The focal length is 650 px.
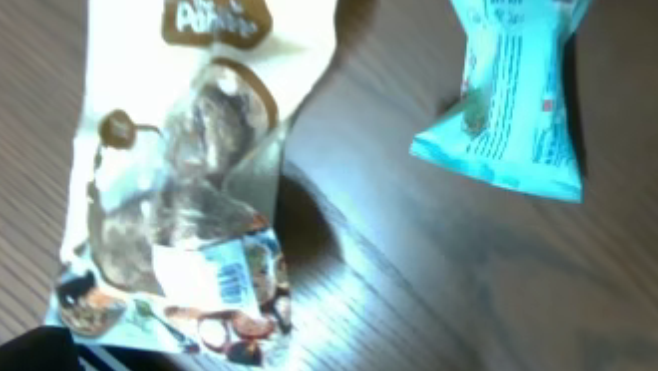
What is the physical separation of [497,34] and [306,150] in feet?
0.40

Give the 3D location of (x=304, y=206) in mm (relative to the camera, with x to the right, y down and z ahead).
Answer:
(-13, 11, 358)

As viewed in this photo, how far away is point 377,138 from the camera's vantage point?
0.34 metres

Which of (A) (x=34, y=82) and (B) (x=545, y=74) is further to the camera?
(A) (x=34, y=82)

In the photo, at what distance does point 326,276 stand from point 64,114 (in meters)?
0.17

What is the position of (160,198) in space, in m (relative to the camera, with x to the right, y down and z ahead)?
(-0.084, 0.006, 0.338)

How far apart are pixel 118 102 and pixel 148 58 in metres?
0.03

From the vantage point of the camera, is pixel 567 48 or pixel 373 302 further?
pixel 373 302

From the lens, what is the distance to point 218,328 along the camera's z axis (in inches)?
13.36

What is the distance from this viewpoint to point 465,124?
0.30m

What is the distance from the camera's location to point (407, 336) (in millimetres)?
362

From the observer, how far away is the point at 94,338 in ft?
1.21

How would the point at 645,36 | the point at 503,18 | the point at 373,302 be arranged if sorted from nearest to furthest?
the point at 503,18, the point at 645,36, the point at 373,302

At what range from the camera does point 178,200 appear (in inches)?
12.84

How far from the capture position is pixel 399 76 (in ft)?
1.09

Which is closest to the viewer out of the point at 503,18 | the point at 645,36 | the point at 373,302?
the point at 503,18

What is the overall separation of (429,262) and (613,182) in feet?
0.34

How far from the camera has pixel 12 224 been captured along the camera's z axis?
394 mm

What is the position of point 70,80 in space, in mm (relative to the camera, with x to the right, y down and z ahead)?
(-142, -59, 368)

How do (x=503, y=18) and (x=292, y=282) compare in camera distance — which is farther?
(x=292, y=282)

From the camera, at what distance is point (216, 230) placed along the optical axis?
31.8 cm

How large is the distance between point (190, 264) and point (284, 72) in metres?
0.10

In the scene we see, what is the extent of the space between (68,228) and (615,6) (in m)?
0.32
